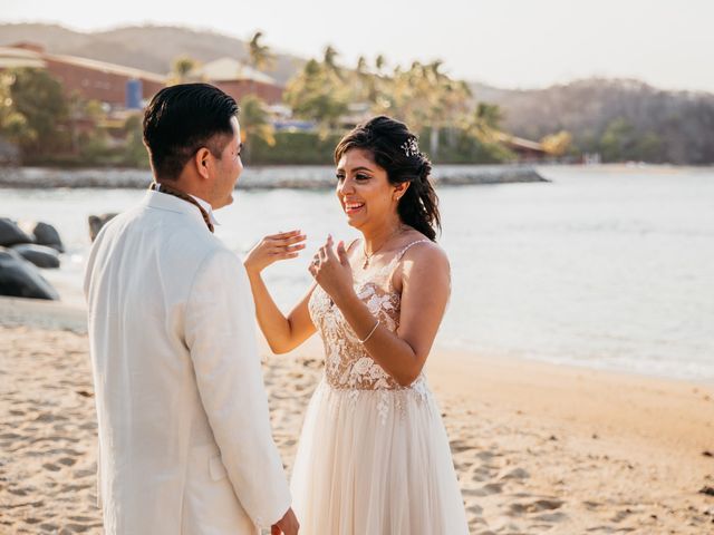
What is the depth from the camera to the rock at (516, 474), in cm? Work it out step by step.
Edge pixels: (498, 475), (529, 475)
Actual size across the line of sight ≈ 19.4 cm
Apparent size = 529 - 498 = 31 px
Focal length ≈ 840 px
Distance = focal length · actual size / apparent size = 840 · 19.4 / 31 = 525.7 cm
